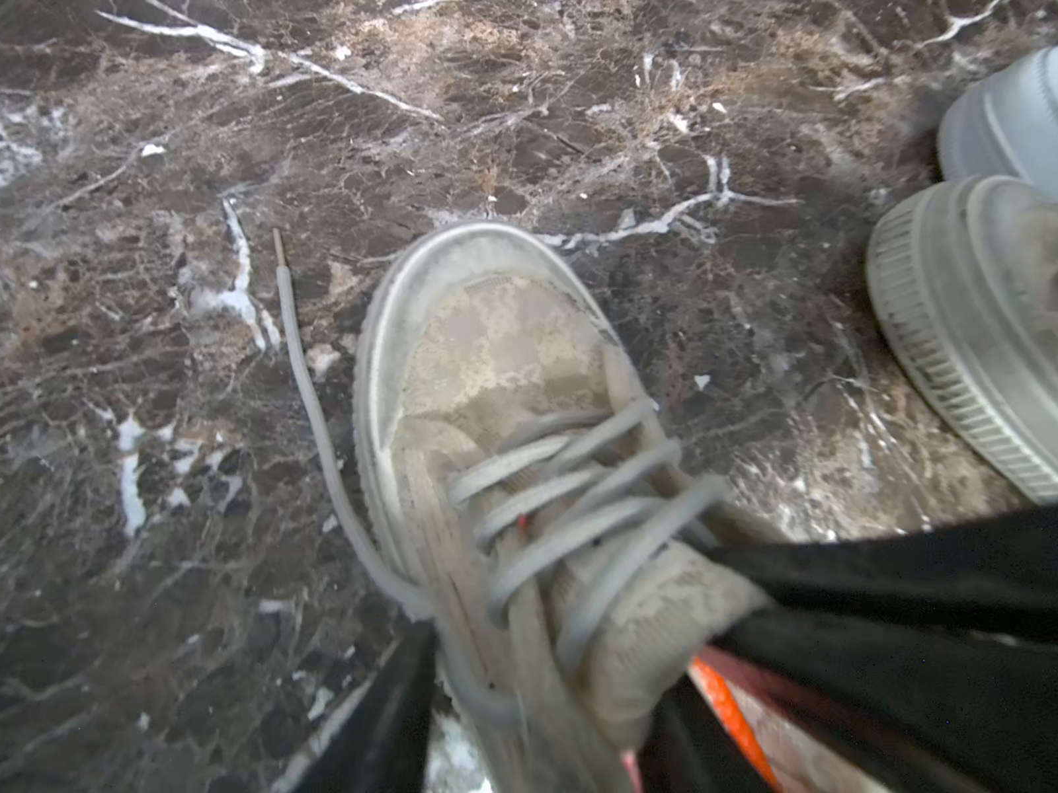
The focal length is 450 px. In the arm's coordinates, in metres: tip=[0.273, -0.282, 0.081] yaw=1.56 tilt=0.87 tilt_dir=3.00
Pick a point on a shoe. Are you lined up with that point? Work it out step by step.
Shoe: at (1025, 332)
Where the gripper would land if lowered straight down: (522, 636)
Error right in the picture ~ 0.204 m
Error up in the picture ~ 0.094 m
Picture right, in the arm's axes = (cos(yaw), sin(yaw)) = (cos(1.56), sin(1.56)) = (0.011, 1.000)
Picture up, in the arm's axes = (-sin(yaw), cos(yaw)) = (-1.000, 0.011)
Move = error right * picture right + error up * picture up = 0.204 * (0.011, 1.000) + 0.094 * (-1.000, 0.011) = (-0.092, 0.205) m
Target = tip + move = (0.273, -0.282) + (-0.092, 0.205) = (0.181, -0.077) m
Length of the move = sqrt((-0.092)**2 + 0.205**2) = 0.225 m
Lined up (within 0.02 m)? 0.225 >= 0.02, so no
